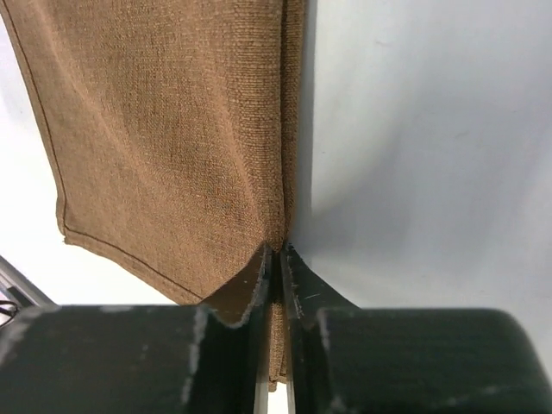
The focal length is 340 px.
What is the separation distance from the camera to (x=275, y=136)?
0.447 feet

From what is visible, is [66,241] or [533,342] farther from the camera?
[66,241]

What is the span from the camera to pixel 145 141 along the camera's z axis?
18.9cm

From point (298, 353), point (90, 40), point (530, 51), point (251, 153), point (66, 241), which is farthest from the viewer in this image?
point (66, 241)

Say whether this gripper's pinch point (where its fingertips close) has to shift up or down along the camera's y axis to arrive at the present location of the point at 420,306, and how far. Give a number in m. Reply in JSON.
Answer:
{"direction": "down", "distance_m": 0.025}

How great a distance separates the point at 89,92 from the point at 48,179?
14.7 centimetres

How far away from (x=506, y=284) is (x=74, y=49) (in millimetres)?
246

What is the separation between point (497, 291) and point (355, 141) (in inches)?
2.92

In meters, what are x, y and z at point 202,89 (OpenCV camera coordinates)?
(-0.035, -0.053, 0.154)

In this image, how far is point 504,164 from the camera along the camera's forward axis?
10.2cm

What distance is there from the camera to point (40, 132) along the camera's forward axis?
0.27 m

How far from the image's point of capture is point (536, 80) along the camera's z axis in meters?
0.09

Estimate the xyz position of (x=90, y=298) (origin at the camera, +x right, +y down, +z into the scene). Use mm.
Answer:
(-196, 100, 345)

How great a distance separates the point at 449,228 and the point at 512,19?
66mm

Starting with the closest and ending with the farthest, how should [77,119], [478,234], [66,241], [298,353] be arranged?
[298,353] < [478,234] < [77,119] < [66,241]

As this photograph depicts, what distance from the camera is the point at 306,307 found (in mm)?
76

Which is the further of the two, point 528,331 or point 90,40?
point 90,40

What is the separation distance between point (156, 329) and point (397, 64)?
0.11m

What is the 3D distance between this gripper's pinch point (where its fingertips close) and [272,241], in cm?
0.4

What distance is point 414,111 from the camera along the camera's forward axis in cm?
11.3

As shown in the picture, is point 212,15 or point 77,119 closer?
point 212,15

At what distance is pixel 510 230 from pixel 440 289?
34 mm

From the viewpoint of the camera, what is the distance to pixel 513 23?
91mm

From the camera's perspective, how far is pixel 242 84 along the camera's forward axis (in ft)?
0.43

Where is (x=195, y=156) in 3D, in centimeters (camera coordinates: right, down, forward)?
(-4.3, -2.4, 17.3)

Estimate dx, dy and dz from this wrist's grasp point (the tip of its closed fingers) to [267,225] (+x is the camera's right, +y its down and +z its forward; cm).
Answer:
(-0.4, -0.7, 0.1)

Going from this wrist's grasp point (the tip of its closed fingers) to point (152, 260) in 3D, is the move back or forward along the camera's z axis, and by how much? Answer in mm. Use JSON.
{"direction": "forward", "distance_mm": 89}
